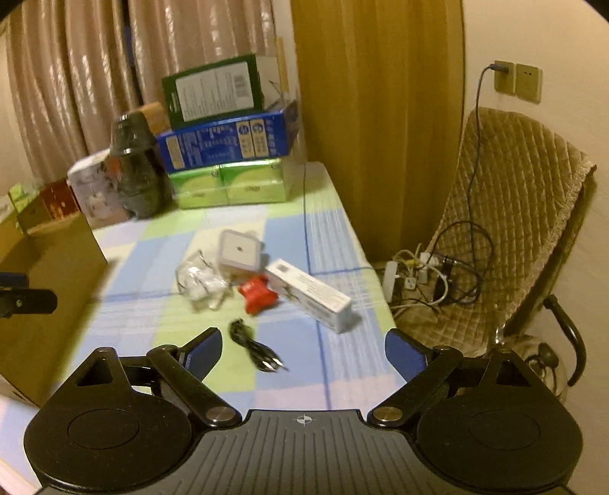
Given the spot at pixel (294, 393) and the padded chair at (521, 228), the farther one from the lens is the padded chair at (521, 228).
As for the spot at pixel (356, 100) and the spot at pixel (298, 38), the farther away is the spot at pixel (356, 100).
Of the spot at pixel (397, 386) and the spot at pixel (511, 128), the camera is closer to the spot at pixel (397, 386).
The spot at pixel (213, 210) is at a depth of 60.3 cm.
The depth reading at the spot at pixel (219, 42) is 107.2 cm.
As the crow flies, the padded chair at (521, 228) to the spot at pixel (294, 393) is 58.0 cm.
